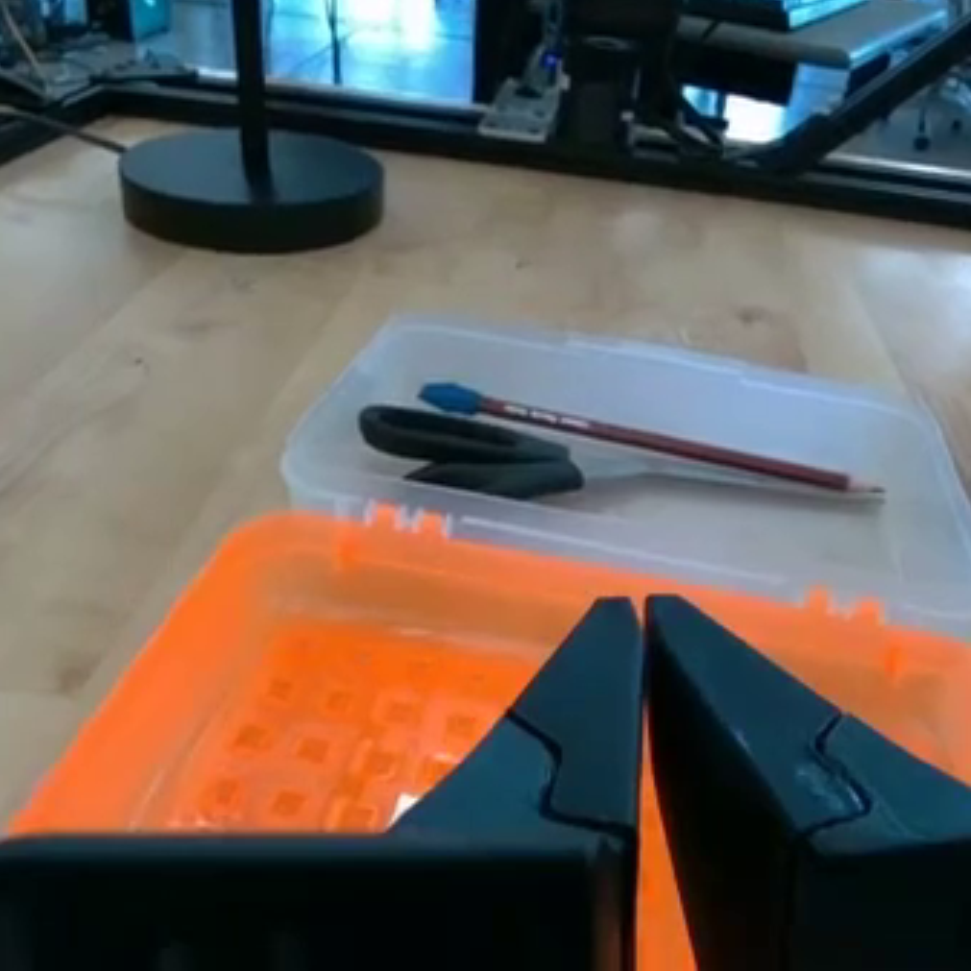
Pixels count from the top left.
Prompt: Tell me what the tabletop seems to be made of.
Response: Light-coloured wood

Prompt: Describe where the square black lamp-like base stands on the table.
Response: The black base is round, not square, and it stands toward the back left of the table.

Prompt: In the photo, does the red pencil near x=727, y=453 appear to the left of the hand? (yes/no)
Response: no

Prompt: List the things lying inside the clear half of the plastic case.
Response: A pencil and black-handled scissors

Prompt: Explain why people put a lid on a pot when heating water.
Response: A lid traps heat and steam, so the water boils faster and uses less energy.

